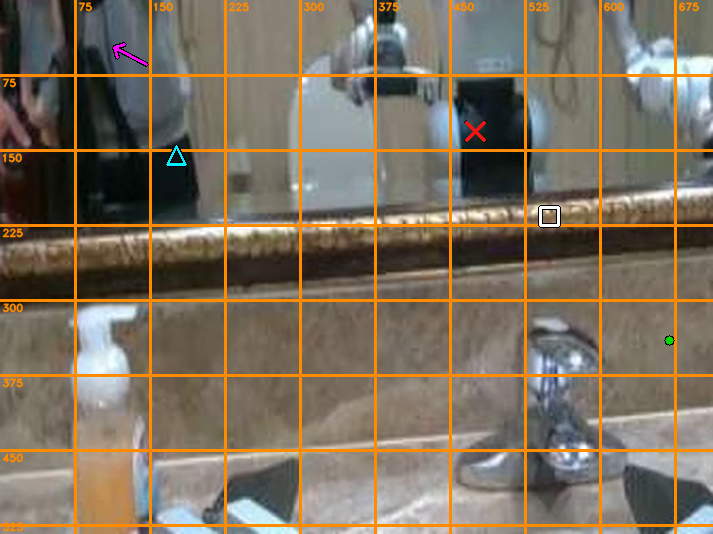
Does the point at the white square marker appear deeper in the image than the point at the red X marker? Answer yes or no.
no
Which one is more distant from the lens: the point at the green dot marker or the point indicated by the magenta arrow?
point indicated by the magenta arrow
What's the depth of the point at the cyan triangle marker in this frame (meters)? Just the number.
1.076
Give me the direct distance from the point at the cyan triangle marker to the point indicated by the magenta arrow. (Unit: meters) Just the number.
0.142
